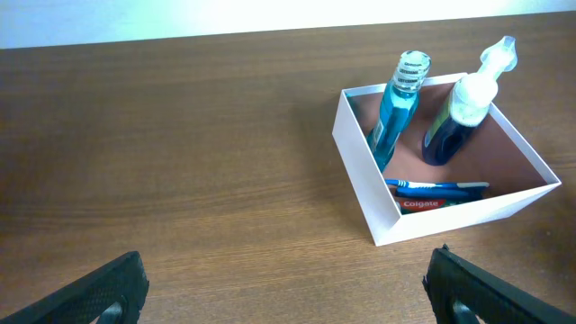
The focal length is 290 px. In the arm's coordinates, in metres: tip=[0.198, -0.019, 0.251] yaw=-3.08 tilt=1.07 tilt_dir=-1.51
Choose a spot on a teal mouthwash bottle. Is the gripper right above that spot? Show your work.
Teal mouthwash bottle: at (399, 104)
Where the gripper would land: below the picture
Offset right in the picture ≈ 0.123 m
Offset up in the picture ≈ 0.213 m
Picture right, in the arm's axes = (cos(yaw), sin(yaw)) = (cos(-3.08), sin(-3.08)) = (-0.998, -0.062)
Picture up, in the arm's axes = (-sin(yaw), cos(yaw)) = (0.062, -0.998)
Move = offset right × picture right + offset up × picture up = 0.123 × (-0.998, -0.062) + 0.213 × (0.062, -0.998) = (-0.110, -0.220) m
Target = tip + move = (0.198, -0.019) + (-0.110, -0.220) = (0.088, -0.239) m
Length of the move = √((-0.110)² + (-0.220)²) = 0.246 m
Lined up (within 0.02 m)? 0.246 ≥ 0.02, so no
